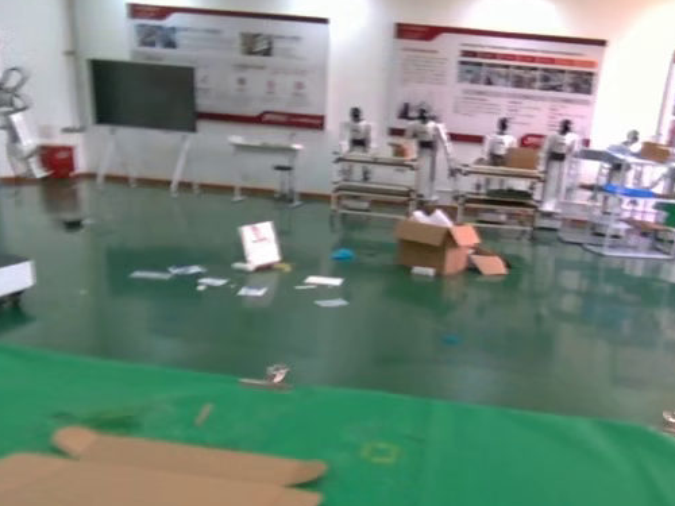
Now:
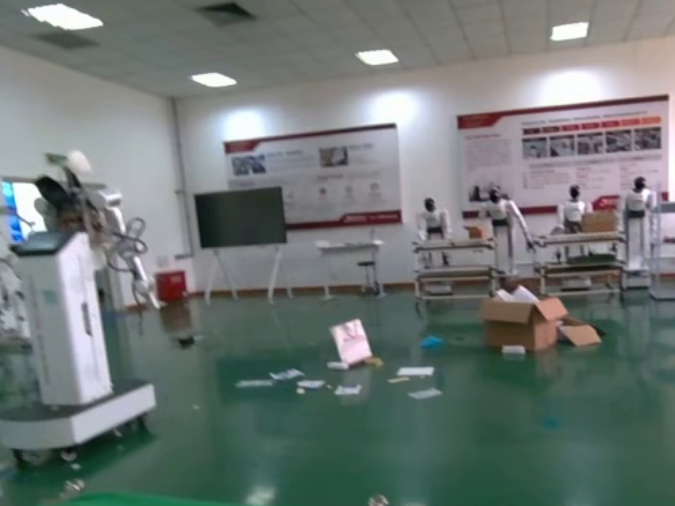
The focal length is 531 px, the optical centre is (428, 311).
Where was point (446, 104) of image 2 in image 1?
[385, 8]
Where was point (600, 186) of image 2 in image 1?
[527, 123]
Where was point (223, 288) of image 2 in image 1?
[119, 172]
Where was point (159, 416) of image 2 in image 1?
[39, 297]
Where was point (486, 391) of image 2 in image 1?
[392, 308]
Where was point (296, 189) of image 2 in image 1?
[211, 74]
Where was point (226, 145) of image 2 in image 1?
[131, 7]
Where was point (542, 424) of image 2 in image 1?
[441, 342]
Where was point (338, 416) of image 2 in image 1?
[239, 316]
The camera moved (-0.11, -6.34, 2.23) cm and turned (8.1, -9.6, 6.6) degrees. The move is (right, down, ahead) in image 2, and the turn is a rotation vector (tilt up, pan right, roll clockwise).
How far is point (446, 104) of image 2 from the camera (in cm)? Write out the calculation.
Same point in image 1: (385, 8)
Lens distortion: small
Without the rotation = (385, 8) rotated by (-8.1, 9.6, -6.6) degrees = (446, 103)
Parallax in y = 103 - 104 = -1 px, too small to triangulate
Depth: about 745.2 cm
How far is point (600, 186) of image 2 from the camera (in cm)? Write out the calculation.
Same point in image 1: (527, 123)
Lens distortion: small
Without the rotation = (527, 123) rotated by (-8.1, 9.6, -6.6) degrees = (598, 183)
Parallax in y = 183 - 186 = -3 px, too small to triangulate
Depth: about 727.0 cm
